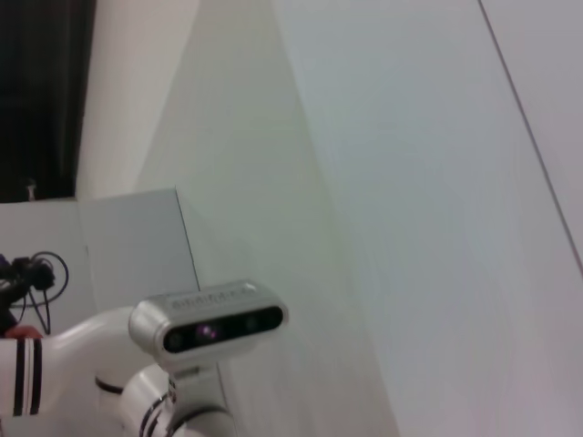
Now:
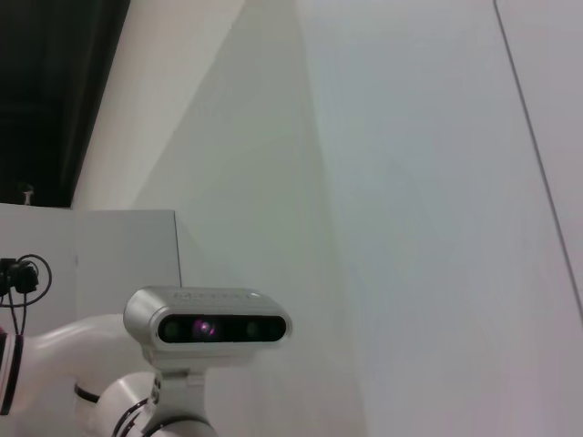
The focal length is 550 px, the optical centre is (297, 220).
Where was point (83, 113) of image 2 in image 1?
[71, 101]
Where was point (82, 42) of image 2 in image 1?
[59, 29]
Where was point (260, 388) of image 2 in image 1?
[280, 353]
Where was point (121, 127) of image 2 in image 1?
[111, 112]
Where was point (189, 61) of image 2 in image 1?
[168, 37]
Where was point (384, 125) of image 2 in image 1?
[366, 87]
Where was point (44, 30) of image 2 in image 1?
[19, 22]
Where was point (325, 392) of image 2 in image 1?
[342, 352]
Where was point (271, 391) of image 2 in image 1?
[292, 356]
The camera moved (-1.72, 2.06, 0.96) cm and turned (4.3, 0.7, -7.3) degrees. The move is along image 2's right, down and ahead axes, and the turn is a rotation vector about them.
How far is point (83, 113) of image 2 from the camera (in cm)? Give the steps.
Same point in image 1: (71, 101)
Lens distortion: small
With the camera's turn undone = (71, 101) rotated by (-4.3, -0.7, 7.3) degrees = (81, 115)
Parallax in x = 81 - 83 = -2 px, too small to triangulate
Estimated depth ≈ 434.6 cm
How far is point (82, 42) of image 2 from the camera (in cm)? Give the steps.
Same point in image 1: (59, 29)
Lens distortion: small
With the camera's turn undone = (59, 29) rotated by (-4.3, -0.7, 7.3) degrees = (80, 45)
Parallax in y = 45 - 42 = 3 px, too small to triangulate
Estimated depth ≈ 382.6 cm
